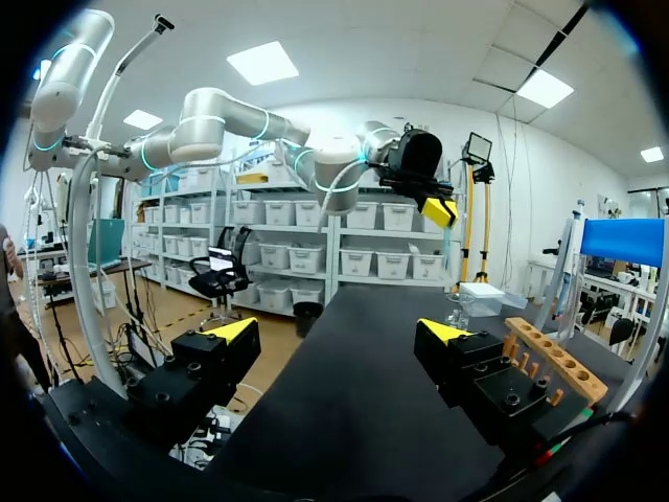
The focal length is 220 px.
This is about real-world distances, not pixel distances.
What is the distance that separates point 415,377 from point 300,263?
68.81 inches

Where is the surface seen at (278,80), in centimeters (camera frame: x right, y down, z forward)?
(-69.1, -188.1, 195.0)

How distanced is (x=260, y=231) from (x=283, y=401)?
2.438 meters

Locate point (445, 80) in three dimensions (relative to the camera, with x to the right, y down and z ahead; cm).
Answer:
(114.6, -175.8, 166.9)

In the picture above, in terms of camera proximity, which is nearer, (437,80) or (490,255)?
(437,80)

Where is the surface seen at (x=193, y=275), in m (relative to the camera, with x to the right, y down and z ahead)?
(-1.819, 0.394, 2.323)

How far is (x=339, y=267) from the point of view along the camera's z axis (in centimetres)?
201.0

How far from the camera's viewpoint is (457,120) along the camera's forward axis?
2119mm

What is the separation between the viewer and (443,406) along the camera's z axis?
0.203m

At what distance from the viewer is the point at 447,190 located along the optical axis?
324mm

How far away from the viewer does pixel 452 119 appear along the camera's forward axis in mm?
2133

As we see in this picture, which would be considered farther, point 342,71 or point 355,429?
point 342,71

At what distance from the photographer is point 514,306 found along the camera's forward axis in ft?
1.647

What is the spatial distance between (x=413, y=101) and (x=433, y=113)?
28.3cm

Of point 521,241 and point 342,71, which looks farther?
point 521,241

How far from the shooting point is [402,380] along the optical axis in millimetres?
273

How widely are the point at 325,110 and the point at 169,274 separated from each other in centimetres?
308.5

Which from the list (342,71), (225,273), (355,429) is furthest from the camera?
(342,71)

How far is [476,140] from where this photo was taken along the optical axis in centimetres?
142.5

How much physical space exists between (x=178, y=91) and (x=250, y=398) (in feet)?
10.979

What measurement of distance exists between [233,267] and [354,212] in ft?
3.691

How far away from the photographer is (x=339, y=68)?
1765 mm

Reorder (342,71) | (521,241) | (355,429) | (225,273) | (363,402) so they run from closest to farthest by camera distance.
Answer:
(355,429), (363,402), (225,273), (342,71), (521,241)
